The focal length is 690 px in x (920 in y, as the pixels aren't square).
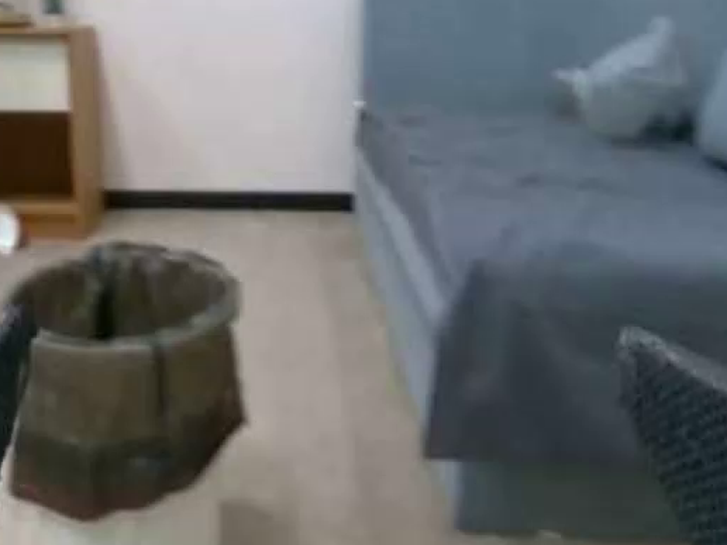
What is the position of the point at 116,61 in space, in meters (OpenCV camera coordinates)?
(-0.708, -0.454, 1.927)

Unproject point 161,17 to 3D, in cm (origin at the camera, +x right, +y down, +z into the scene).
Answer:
(-57.2, -53.7, 192.1)

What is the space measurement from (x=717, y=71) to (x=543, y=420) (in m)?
0.85

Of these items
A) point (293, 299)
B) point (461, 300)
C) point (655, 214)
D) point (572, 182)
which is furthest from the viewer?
point (293, 299)

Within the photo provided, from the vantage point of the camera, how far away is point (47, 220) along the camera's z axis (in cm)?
174.2

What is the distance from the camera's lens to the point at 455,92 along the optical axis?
1922 millimetres

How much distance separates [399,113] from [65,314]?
0.96 m

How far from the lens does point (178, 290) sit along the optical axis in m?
0.77

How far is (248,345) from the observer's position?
1.28 m

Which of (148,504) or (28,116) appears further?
(28,116)

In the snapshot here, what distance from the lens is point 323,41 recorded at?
2.00 metres

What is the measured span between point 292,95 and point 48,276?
1372 millimetres

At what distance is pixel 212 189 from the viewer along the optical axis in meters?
2.06

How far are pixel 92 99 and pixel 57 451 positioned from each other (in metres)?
1.43

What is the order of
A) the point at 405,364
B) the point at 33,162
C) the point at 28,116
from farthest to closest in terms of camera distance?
the point at 33,162
the point at 28,116
the point at 405,364

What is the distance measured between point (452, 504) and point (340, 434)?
223 mm

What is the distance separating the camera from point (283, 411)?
1.08m

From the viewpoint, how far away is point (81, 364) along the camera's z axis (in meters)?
0.56

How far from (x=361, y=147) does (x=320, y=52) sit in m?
0.45

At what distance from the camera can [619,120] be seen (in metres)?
1.36

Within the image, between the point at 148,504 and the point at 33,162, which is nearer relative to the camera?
the point at 148,504

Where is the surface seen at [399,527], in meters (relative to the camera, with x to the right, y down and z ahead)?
(0.044, 0.241, 0.855)

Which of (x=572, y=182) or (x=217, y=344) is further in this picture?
(x=572, y=182)
